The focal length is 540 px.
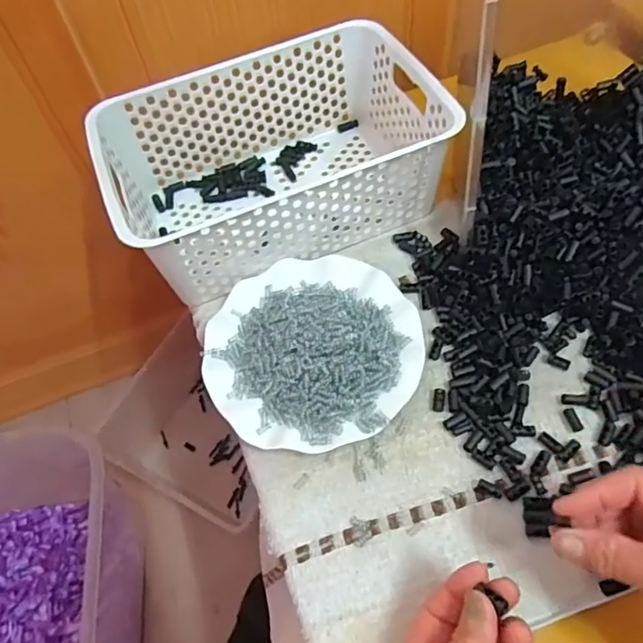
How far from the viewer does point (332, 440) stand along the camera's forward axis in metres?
0.408

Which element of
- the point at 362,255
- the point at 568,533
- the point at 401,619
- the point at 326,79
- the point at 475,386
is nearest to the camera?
the point at 568,533

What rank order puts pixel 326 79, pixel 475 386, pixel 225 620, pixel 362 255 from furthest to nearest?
1. pixel 225 620
2. pixel 326 79
3. pixel 362 255
4. pixel 475 386

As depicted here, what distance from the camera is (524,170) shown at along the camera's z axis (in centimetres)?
49.6

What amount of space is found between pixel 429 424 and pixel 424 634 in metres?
0.155

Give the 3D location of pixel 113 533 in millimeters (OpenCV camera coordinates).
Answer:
(-324, 330, 835)

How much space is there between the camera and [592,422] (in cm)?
42.0

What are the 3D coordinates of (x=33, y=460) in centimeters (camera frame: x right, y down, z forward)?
(-51.1, 24.7, 95.2)

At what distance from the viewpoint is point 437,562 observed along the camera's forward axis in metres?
0.377

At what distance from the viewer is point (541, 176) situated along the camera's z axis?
1.630 ft

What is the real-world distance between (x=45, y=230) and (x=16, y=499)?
506 millimetres

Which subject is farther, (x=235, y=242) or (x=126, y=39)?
(x=126, y=39)

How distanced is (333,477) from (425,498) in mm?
72

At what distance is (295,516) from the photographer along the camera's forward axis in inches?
15.79

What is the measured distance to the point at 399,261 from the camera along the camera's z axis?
520 mm

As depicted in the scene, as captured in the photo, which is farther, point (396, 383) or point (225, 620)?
point (225, 620)

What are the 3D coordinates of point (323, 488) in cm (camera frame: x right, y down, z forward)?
(0.2, 12.9, 41.4)

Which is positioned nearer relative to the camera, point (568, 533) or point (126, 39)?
point (568, 533)

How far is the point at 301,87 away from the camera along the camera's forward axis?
577mm

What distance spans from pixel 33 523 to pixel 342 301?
725mm

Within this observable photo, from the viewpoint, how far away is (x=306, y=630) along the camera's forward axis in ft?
1.194

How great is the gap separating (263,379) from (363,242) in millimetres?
180

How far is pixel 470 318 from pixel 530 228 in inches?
3.67
